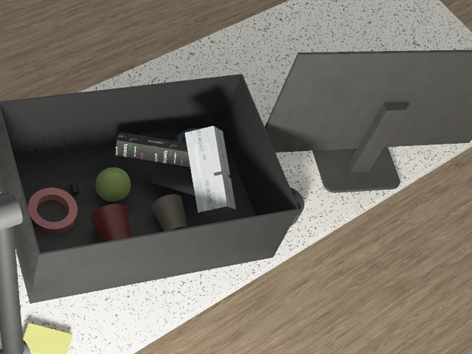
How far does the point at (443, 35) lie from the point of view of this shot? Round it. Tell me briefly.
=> 3.1 metres.
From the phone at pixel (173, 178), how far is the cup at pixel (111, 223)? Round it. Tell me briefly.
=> ~0.2 metres
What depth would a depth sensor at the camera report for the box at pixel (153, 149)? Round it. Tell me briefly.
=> Roughly 2.5 metres.
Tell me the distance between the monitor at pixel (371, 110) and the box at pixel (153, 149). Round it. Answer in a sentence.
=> That's roughly 0.5 metres.
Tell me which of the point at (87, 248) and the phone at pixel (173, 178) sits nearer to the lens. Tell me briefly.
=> Going with the point at (87, 248).
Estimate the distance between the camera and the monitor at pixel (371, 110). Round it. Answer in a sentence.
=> I'd say 2.5 metres.
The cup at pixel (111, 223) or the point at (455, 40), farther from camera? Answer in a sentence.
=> I think the point at (455, 40).
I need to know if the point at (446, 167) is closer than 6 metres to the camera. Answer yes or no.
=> Yes
